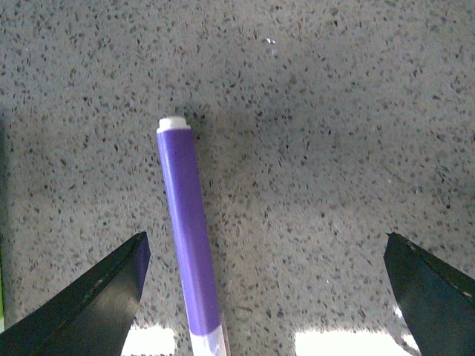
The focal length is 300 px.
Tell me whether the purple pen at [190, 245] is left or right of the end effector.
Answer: For the purple pen at [190, 245], it's left.
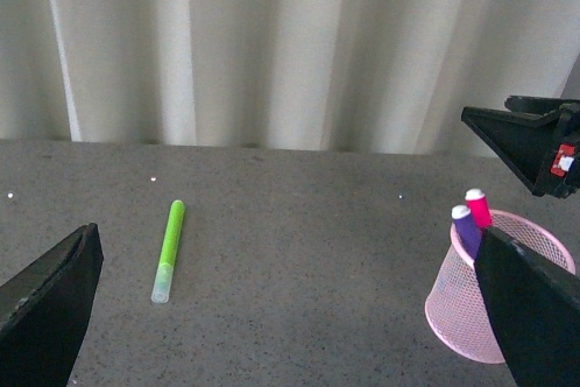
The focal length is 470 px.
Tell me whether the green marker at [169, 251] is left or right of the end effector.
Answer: For the green marker at [169, 251], it's left.
